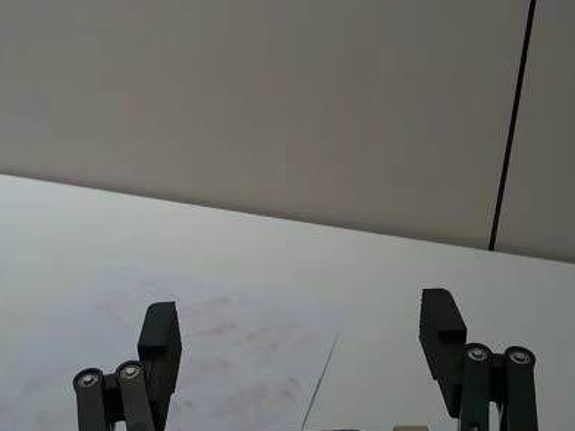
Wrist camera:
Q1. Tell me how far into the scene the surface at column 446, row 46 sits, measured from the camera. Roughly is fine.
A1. I'd say 0.47 m.

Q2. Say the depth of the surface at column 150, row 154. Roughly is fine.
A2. Estimated at 0.60 m.

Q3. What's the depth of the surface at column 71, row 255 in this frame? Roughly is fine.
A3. I'd say 0.51 m.

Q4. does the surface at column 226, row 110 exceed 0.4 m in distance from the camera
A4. yes

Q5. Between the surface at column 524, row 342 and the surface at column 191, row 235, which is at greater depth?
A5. It's the surface at column 191, row 235.

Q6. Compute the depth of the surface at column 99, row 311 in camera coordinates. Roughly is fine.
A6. Estimated at 0.45 m.

